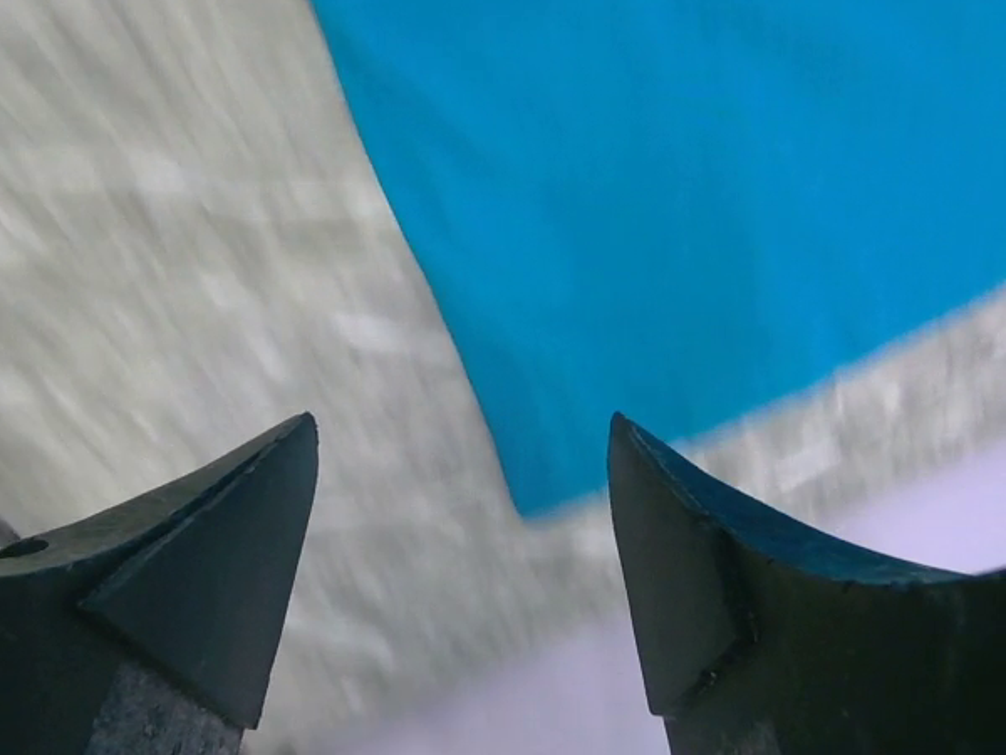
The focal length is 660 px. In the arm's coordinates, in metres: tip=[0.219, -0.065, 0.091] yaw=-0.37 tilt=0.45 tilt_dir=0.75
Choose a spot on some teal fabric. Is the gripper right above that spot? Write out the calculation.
Teal fabric: pixel (683, 177)
Spot straight below the gripper: (418, 289)
Offset right in the picture ~ 0.092 m
Offset up in the picture ~ 0.034 m
Picture right, in the arm's axes = (cos(yaw), sin(yaw)) = (cos(-0.37), sin(-0.37)) = (0.932, -0.362)
Picture up, in the arm's axes = (-sin(yaw), cos(yaw)) = (0.362, 0.932)
Move = offset right * picture right + offset up * picture up = 0.092 * (0.932, -0.362) + 0.034 * (0.362, 0.932) = (0.098, -0.002) m
Goal = tip + move = (0.219, -0.065) + (0.098, -0.002) = (0.317, -0.067) m
Length of the move = sqrt(0.098**2 + (-0.002)**2) = 0.098 m
Lined up (within 0.02 m)? 0.098 >= 0.02, so no
